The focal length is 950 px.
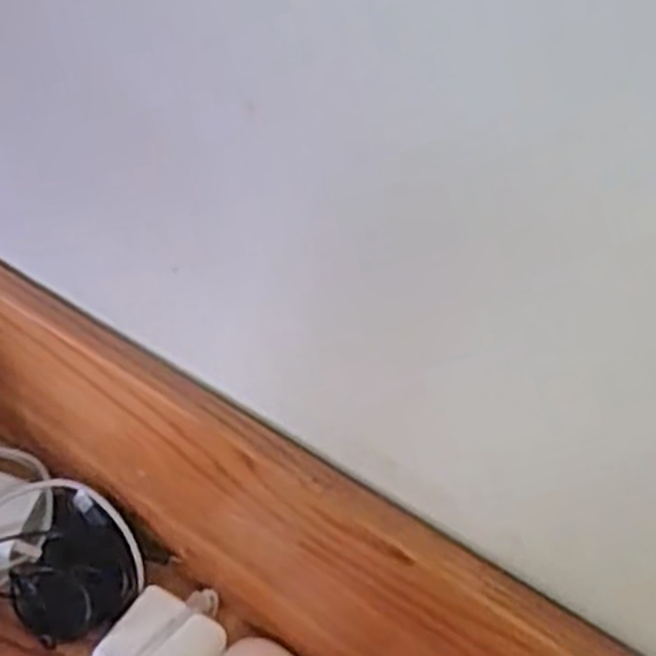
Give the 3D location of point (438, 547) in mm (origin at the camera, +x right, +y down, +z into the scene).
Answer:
(45, 92, 400)

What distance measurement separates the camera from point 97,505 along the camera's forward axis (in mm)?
525

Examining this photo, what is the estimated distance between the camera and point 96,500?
1.723 feet

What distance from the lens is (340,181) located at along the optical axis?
1.852 feet

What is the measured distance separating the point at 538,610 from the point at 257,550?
0.151m

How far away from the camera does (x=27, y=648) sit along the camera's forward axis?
1.632 feet

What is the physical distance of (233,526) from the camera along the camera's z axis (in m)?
0.471

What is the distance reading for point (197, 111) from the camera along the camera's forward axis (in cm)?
52.0

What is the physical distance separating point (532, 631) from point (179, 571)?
22.0 cm

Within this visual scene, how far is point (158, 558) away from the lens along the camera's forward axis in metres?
0.526

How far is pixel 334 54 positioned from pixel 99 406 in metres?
0.216

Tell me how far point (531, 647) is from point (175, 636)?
0.190m

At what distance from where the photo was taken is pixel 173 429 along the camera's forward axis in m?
0.441

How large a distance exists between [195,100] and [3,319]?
0.512 ft

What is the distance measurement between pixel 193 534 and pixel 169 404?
10.9 centimetres

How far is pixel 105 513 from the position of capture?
52.6 centimetres

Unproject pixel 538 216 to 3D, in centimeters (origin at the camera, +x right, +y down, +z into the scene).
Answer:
(11.2, -6.0, 55.0)

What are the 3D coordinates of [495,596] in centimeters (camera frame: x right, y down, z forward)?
(6.6, 10.9, 38.9)
